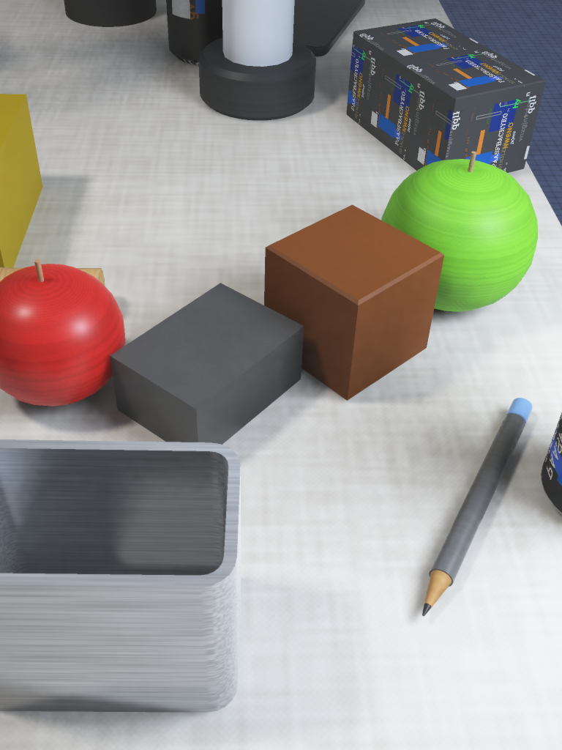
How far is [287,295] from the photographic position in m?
0.395

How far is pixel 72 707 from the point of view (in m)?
0.280

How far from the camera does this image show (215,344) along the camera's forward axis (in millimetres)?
376

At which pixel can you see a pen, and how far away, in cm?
(476, 502), 34.2 cm

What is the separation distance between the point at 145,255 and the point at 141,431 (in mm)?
144

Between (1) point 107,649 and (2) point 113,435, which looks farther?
(2) point 113,435

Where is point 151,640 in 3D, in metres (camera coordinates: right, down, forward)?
(-0.039, 0.080, 0.252)

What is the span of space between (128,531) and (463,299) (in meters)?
0.214

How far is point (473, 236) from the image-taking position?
0.402m

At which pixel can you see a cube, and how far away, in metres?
(354, 296), 0.362 metres

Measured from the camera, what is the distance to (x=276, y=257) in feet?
1.273

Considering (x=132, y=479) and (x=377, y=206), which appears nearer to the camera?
(x=132, y=479)

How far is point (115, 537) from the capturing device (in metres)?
0.302

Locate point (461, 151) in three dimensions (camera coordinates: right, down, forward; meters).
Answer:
(0.117, -0.145, 0.541)

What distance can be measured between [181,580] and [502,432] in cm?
19.2

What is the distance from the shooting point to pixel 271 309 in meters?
0.396

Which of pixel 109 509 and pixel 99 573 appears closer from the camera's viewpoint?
pixel 109 509

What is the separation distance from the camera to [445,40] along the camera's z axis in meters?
0.583

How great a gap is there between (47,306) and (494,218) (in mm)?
213
